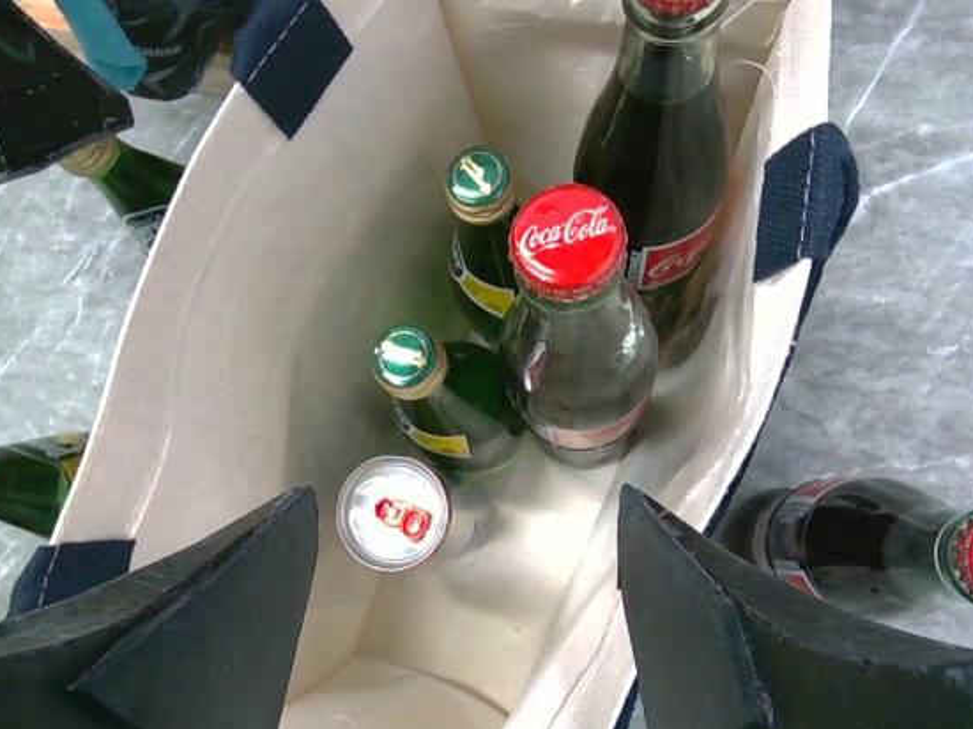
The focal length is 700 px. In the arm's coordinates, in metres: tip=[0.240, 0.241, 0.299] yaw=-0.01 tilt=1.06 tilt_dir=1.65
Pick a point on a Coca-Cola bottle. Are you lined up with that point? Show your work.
Coca-Cola bottle: at (577, 352)
Spot straight below the gripper: (563, 530)
Gap right in the picture ~ 0.022 m
Gap up in the picture ~ 0.051 m
Picture right, in the arm's axes = (cos(yaw), sin(yaw)) = (cos(-0.01), sin(-0.01)) = (1.000, -0.010)
Picture up, in the arm's axes = (-sin(yaw), cos(yaw)) = (0.010, 1.000)
Move = gap right * picture right + gap up * picture up = 0.022 * (1.000, -0.010) + 0.051 * (0.010, 1.000) = (0.023, 0.051) m
New position = tip + move = (0.240, 0.241) + (0.023, 0.051) = (0.263, 0.292) m
Length of the move = sqrt(0.023**2 + 0.051**2) = 0.056 m
Lined up (within 0.02 m)? 0.056 >= 0.02, so no
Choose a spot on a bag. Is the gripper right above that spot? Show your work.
Bag: at (460, 698)
Spot straight below the gripper: (563, 530)
Gap right in the picture ~ -0.054 m
Gap up in the picture ~ -0.092 m
Picture right, in the arm's axes = (cos(yaw), sin(yaw)) = (cos(-0.01), sin(-0.01)) = (1.000, -0.010)
Picture up, in the arm's axes = (-sin(yaw), cos(yaw)) = (0.010, 1.000)
Move = gap right * picture right + gap up * picture up = -0.054 * (1.000, -0.010) + (-0.092) * (0.010, 1.000) = (-0.055, -0.091) m
New position = tip + move = (0.240, 0.241) + (-0.055, -0.091) = (0.185, 0.150) m
Length of the move = sqrt((-0.055)**2 + (-0.091)**2) = 0.106 m
Lined up (within 0.02 m)? 0.106 >= 0.02, so no
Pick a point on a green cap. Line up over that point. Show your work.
Green cap: at (480, 184)
Spot straight below the gripper: (563, 530)
Gap right in the picture ~ -0.015 m
Gap up in the picture ~ 0.130 m
Picture right, in the arm's axes = (cos(yaw), sin(yaw)) = (cos(-0.01), sin(-0.01)) = (1.000, -0.010)
Picture up, in the arm's axes = (-sin(yaw), cos(yaw)) = (0.010, 1.000)
Move = gap right * picture right + gap up * picture up = -0.015 * (1.000, -0.010) + 0.130 * (0.010, 1.000) = (-0.014, 0.130) m
New position = tip + move = (0.240, 0.241) + (-0.014, 0.130) = (0.226, 0.371) m
Length of the move = sqrt((-0.014)**2 + 0.130**2) = 0.131 m
Lined up to begin with (within 0.02 m)? 0.131 >= 0.02, so no
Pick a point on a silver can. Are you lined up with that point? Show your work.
Silver can: at (406, 514)
Spot straight below the gripper: (563, 530)
Gap right in the picture ~ -0.059 m
Gap up in the picture ~ 0.005 m
Picture right, in the arm's axes = (cos(yaw), sin(yaw)) = (cos(-0.01), sin(-0.01)) = (1.000, -0.010)
Picture up, in the arm's axes = (-sin(yaw), cos(yaw)) = (0.010, 1.000)
Move = gap right * picture right + gap up * picture up = -0.059 * (1.000, -0.010) + 0.005 * (0.010, 1.000) = (-0.059, 0.006) m
New position = tip + move = (0.240, 0.241) + (-0.059, 0.006) = (0.181, 0.247) m
Length of the move = sqrt((-0.059)**2 + 0.006**2) = 0.059 m
Lined up (within 0.02 m)? 0.059 >= 0.02, so no
